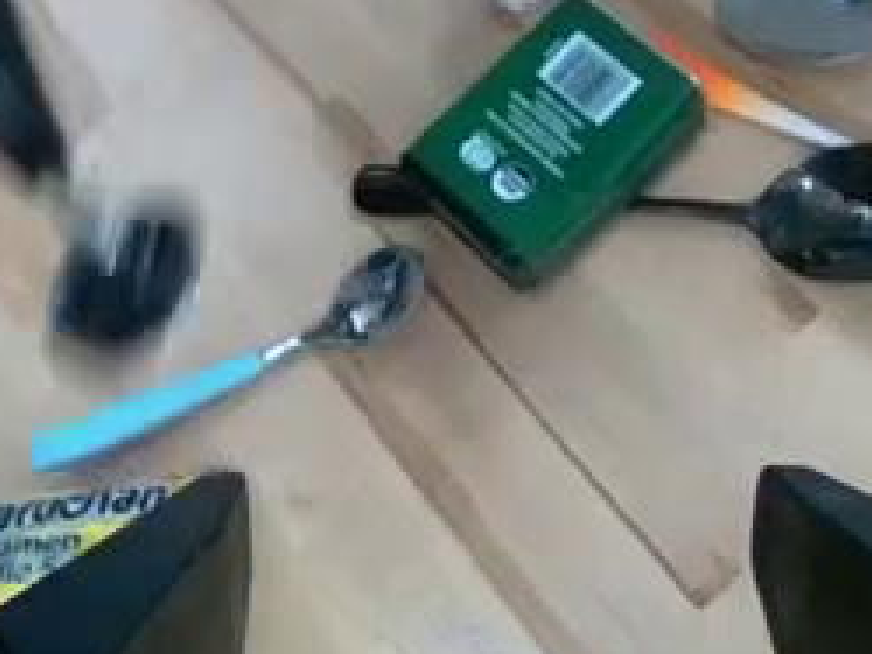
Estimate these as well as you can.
Q: With x increasing rightward, is the step dx from the image centre to the green box located at [576, 120] positive?
A: yes
Q: Moving the green box located at [576, 120] the least distance sideways to touch a side border, which border, left or right, would it touch?
A: right
